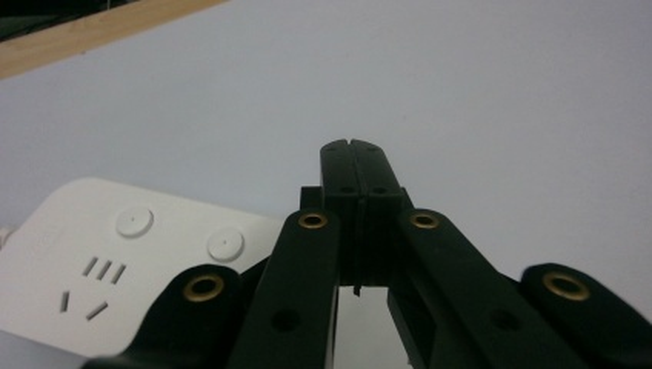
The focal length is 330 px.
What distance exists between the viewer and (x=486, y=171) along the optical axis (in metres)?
0.201

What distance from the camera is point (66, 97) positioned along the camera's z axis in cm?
23.6

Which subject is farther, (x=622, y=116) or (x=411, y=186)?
(x=622, y=116)

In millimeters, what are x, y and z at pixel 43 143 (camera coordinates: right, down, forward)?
(-180, -26, 211)

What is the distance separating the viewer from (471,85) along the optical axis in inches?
9.79

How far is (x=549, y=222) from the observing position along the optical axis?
181 millimetres

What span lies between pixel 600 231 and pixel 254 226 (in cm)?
18.2

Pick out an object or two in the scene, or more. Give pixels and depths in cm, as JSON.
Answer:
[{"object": "strip", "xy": [99, 262], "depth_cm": 13.2}]

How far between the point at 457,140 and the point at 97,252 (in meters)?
0.203

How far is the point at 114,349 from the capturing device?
114mm

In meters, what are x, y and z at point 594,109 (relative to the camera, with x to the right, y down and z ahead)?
(0.190, -0.053, 0.234)

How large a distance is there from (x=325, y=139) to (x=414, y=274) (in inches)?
6.14

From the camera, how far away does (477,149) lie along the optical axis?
21.1 centimetres

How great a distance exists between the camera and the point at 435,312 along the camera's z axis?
0.193ft

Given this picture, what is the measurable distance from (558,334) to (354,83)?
0.219m

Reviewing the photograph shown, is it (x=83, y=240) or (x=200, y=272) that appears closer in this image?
(x=200, y=272)

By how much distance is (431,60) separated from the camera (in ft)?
0.873

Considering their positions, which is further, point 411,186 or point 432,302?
point 411,186
